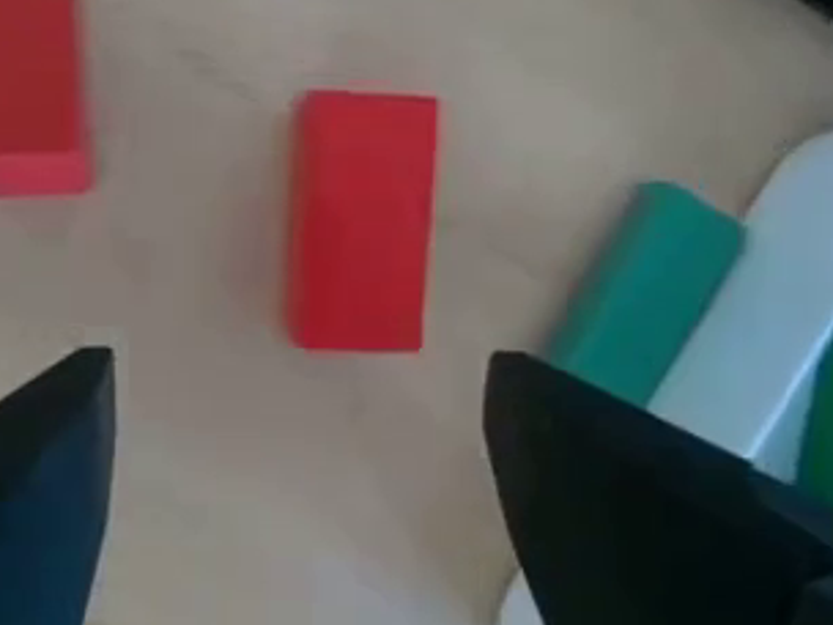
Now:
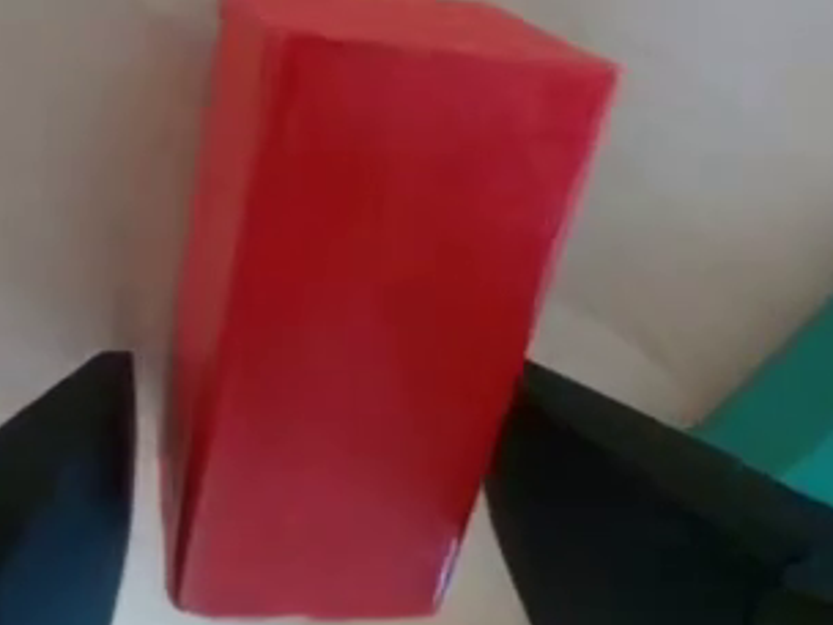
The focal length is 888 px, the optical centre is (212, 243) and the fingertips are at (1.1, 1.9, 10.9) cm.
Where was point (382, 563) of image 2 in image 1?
[395, 317]
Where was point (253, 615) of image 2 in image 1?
[330, 349]
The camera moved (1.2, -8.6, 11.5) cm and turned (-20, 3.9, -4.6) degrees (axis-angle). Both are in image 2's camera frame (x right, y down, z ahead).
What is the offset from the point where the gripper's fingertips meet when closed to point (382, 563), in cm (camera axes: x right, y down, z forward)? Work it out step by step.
Match in image 1: (395, 317)
Lens distortion: small
With the camera's turn undone = (395, 317) rotated by (20, -3.9, 4.6) degrees = (343, 15)
Disparity in y = 15 − 563 = -548 px
Pixels from centre = 15 − 243 = -228 px
Depth = (focal length × move down − pixels from centre × move ahead) / disparity = (888 × (-8.6) − (-228) × 11.5) / (-548) = (-7636.8 − (-2622)) / (-548) = -5014.8 / (-548) = 9.2 cm
Right of the camera = (x − centre x) × depth / focal length = (382 − 212) × 9.2 / 888 = 1.8 cm
Down from the camera = (y − centre y) × depth / focal length = (563 − 243) × 9.2 / 888 = 3.3 cm
From the fingertips = (right, down, depth) − fingertips = (1.8, 3.3, 9.2) − (1.1, 1.9, 10.9) = (0.7, 1.4, -1.7) cm
Between the fingers? yes
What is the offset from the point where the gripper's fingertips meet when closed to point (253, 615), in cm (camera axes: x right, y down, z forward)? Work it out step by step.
Match in image 1: (330, 349)
Lens distortion: small
With the camera's turn undone = (330, 349) rotated by (20, -3.9, 4.6) degrees = (274, 42)
Disparity in y = 42 − 615 = -573 px
Pixels from centre = 42 − 243 = -201 px
Depth = (focal length × move down − pixels from centre × move ahead) / disparity = (888 × (-8.6) − (-201) × 11.5) / (-573) = (-7636.8 − (-2311.5)) / (-573) = -5325.3 / (-573) = 9.3 cm
Right of the camera = (x − centre x) × depth / focal length = (253 − 212) × 9.3 / 888 = 0.4 cm
Down from the camera = (y − centre y) × depth / focal length = (615 − 243) × 9.3 / 888 = 3.9 cm
From the fingertips = (right, down, depth) − fingertips = (0.4, 3.9, 9.3) − (1.1, 1.9, 10.9) = (-0.7, 2.0, -1.6) cm
Between the fingers? maybe
